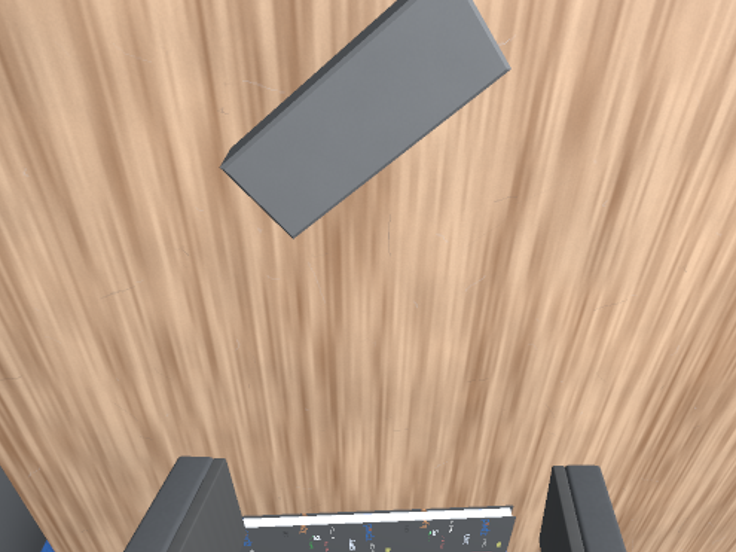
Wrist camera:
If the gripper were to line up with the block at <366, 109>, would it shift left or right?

Easy: left.

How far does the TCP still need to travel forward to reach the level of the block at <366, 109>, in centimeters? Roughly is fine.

10 centimeters ahead.

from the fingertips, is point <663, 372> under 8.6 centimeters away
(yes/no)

no

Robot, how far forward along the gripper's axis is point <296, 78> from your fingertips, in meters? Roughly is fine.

0.12 meters.

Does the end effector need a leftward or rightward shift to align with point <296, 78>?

Hmm, left.

